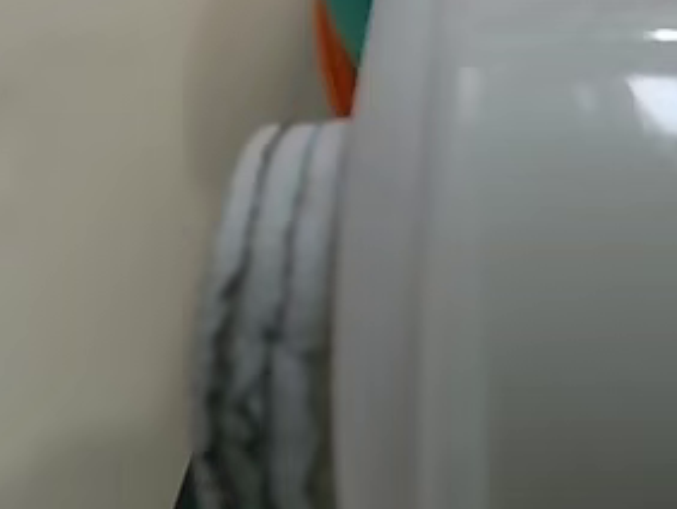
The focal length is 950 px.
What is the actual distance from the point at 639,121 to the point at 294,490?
1.24 inches

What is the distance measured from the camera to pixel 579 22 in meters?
0.058

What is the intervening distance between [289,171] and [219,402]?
15 millimetres

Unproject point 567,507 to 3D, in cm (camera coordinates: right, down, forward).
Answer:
(1.6, 1.8, 6.8)

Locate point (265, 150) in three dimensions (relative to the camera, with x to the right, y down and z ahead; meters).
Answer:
(-0.005, -0.007, 0.067)

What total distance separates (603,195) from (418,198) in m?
0.011

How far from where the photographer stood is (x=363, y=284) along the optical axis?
0.058m

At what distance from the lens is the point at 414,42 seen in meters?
0.063

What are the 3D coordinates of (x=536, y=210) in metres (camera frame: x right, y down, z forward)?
(0.012, -0.003, 0.058)

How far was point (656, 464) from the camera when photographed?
63 mm

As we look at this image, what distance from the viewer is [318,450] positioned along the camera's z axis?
0.062m

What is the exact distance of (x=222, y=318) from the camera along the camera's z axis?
6.5 cm

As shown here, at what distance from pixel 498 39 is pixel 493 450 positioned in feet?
0.093

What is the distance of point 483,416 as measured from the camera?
0.065 metres

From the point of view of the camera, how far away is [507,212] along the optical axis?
0.058 meters

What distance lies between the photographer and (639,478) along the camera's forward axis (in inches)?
2.55
